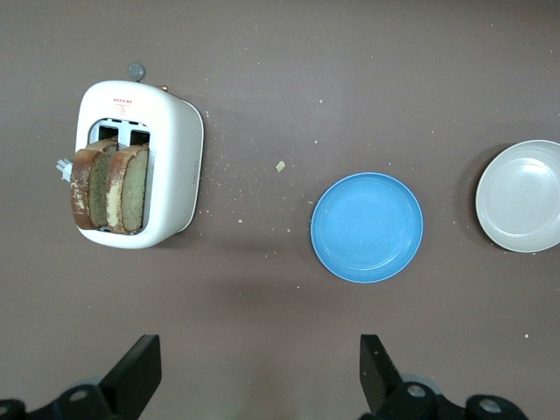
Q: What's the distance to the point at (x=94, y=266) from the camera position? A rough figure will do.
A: Roughly 25 inches.
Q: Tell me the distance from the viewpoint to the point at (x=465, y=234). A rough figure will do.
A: Somewhere near 25 inches.
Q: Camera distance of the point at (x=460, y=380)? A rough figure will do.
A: About 26 inches.
